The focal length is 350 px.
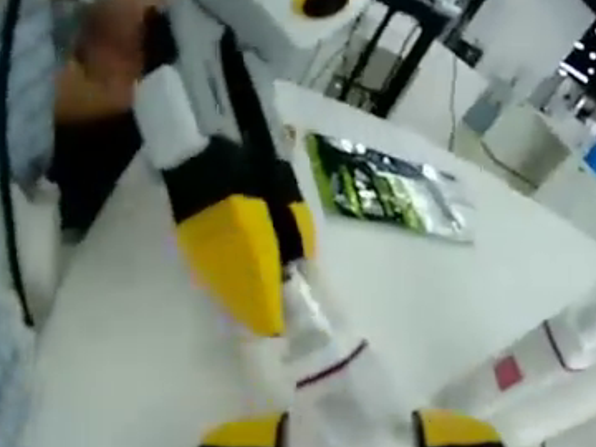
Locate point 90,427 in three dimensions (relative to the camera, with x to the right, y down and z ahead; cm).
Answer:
(-8.7, 7.7, 10.3)

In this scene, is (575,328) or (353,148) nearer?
(575,328)

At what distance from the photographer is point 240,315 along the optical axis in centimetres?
10.6

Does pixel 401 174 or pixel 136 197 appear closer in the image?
pixel 136 197

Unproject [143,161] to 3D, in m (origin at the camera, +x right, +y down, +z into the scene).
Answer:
(-0.108, -0.044, 0.222)

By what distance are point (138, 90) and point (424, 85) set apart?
1998 mm

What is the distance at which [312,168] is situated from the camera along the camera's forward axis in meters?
0.29

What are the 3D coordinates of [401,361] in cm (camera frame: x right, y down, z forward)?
(6.0, 8.1, 18.6)

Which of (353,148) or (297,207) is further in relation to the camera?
(353,148)

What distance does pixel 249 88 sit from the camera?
0.516 feet

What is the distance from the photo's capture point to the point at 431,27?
59.5 centimetres

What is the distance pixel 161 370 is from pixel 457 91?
6.942ft

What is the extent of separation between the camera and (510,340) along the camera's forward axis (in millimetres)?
241

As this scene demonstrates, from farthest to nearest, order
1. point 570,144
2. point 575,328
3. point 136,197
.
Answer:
1. point 570,144
2. point 136,197
3. point 575,328

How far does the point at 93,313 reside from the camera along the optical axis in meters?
0.14

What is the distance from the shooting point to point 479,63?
3203mm

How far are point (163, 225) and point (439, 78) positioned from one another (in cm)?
198.1

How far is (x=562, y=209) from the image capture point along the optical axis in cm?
210.3

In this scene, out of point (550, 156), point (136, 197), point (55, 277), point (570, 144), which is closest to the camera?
point (55, 277)

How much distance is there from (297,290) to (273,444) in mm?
60

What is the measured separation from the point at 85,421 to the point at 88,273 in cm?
7.3

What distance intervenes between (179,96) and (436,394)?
0.658ft

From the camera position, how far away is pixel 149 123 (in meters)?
0.10
